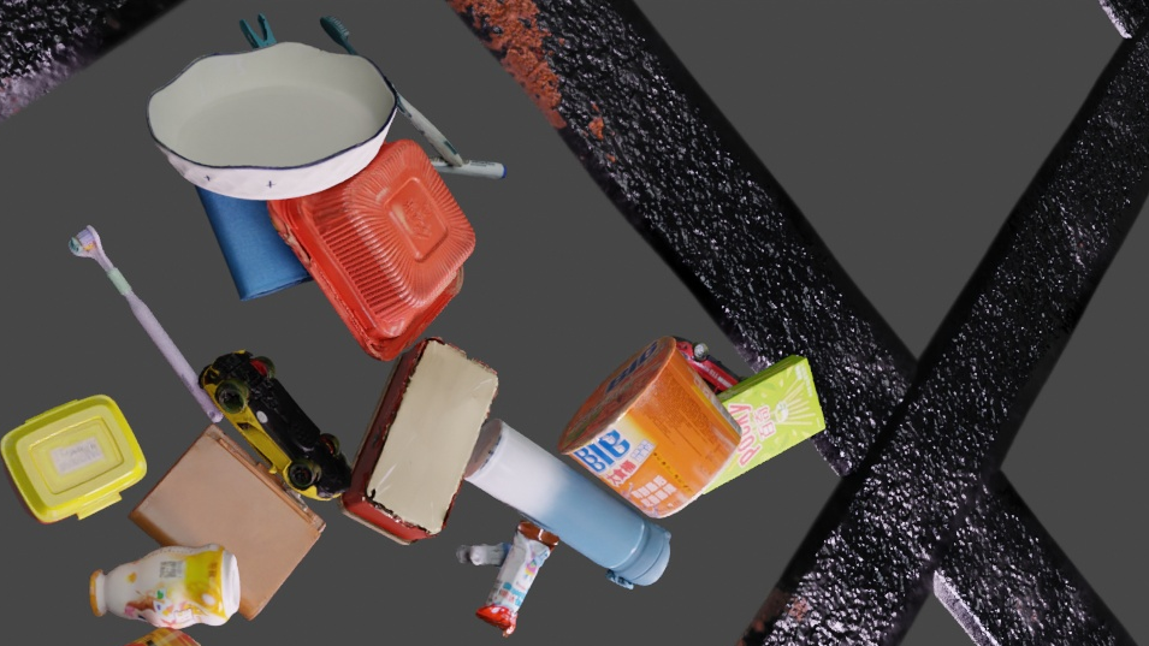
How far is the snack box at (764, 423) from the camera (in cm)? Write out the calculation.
Edges: (702, 491), (825, 425)
Physical size across the line of sight: about 14.4 cm
Size in pixels = sqrt((825 - 702)^2 + (491 - 425)^2) = 140 px
Focal length: about 1100 px
Depth = focal length * physical size / size in pixels = 1100 * 14.4 / 140 = 113.1 cm
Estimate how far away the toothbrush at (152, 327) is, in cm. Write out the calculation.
Edges: (75, 234), (222, 414)
Physical size across the line of sight: about 19.1 cm
Size in pixels = sqrt((222 - 75)^2 + (414 - 234)^2) = 232 px
Depth = focal length * physical size / size in pixels = 1100 * 19.1 / 232 = 90.6 cm
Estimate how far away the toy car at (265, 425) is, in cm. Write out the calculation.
Edges: (219, 356), (338, 496)
Physical size across the line of sight: about 15.3 cm
Size in pixels = sqrt((338 - 219)^2 + (496 - 356)^2) = 184 px
Depth = focal length * physical size / size in pixels = 1100 * 15.3 / 184 = 91.5 cm
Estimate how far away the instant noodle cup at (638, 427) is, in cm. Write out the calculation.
Edges: (561, 453), (677, 338)
Physical size across the line of sight: about 15.2 cm
Size in pixels = sqrt((677 - 561)^2 + (453 - 338)^2) = 163 px
Depth = focal length * physical size / size in pixels = 1100 * 15.2 / 163 = 102.6 cm
